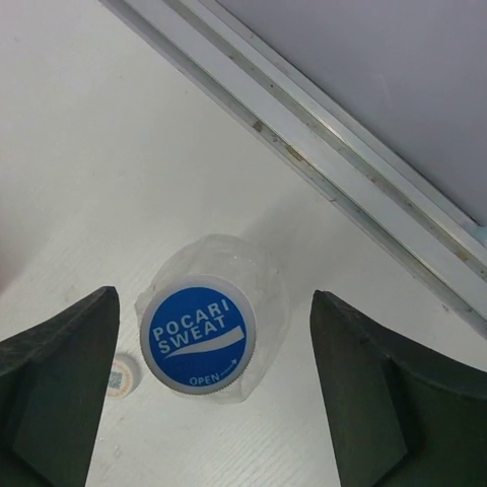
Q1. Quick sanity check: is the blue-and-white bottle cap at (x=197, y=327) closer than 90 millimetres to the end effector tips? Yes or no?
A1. yes

